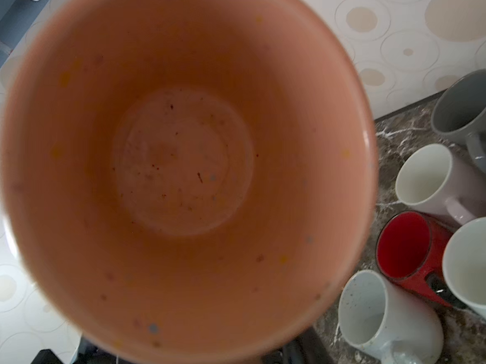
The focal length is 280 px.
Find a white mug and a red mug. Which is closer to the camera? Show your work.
White mug: at (390, 324), depth ≈ 31.2 cm
Red mug: at (412, 240), depth ≈ 39.0 cm
Depths: 31.2 < 39.0
Closer to the camera: white mug
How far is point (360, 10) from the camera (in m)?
0.517
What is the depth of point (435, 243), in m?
0.313
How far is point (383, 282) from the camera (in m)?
0.339
